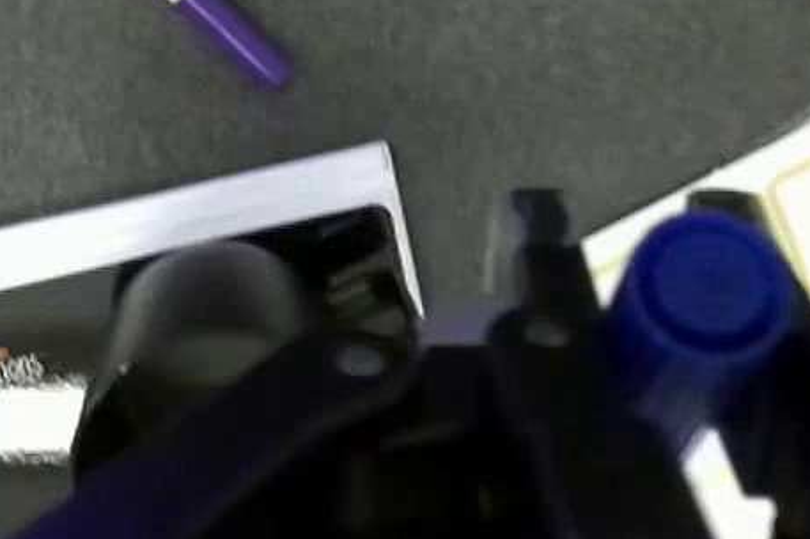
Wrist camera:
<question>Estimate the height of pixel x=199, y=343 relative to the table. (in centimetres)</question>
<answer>11.6 centimeters.</answer>
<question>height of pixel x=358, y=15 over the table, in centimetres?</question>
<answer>0.0 centimeters.</answer>
